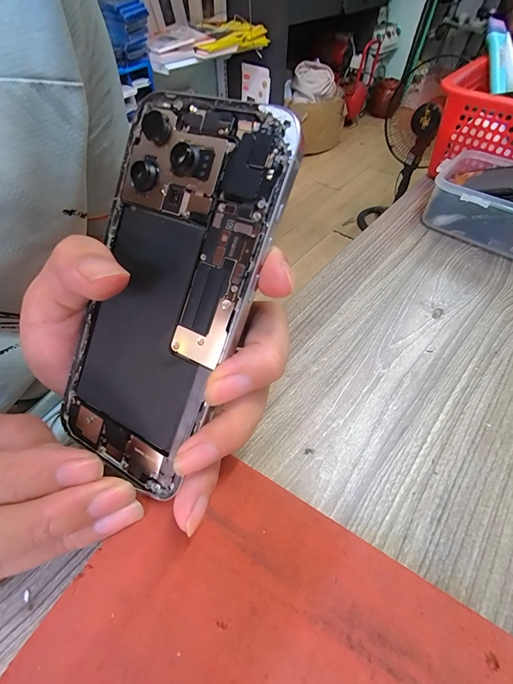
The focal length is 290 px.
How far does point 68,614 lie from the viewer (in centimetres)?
11.0

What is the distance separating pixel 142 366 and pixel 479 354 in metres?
0.239

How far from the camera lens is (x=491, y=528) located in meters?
0.159

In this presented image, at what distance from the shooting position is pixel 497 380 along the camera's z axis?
8.26 inches

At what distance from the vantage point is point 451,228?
11.78 inches

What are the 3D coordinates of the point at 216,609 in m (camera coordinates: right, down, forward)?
(-0.015, 0.101, 0.111)

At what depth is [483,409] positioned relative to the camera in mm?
198

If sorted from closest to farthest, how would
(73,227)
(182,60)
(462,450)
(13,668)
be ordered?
1. (13,668)
2. (462,450)
3. (73,227)
4. (182,60)

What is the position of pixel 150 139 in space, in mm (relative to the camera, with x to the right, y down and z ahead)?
(-45, -86, 124)

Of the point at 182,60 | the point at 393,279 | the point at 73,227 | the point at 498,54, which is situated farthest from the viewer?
the point at 182,60

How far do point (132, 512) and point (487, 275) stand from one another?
334 mm

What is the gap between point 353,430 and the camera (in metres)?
0.191

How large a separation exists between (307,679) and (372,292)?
244 mm

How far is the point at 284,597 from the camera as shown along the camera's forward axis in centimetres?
11.2

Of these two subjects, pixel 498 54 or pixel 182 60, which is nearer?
pixel 498 54

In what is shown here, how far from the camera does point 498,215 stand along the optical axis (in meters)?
0.271

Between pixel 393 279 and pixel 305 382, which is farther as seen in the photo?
pixel 393 279

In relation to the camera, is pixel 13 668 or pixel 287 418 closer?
pixel 13 668

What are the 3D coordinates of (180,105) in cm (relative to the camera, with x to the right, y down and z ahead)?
(-3.1, -9.5, 11.7)

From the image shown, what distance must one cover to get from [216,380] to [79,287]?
6.2cm

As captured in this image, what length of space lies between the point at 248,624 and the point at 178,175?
0.576ft

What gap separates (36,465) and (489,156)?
45.5cm

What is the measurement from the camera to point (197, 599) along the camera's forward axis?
0.112m
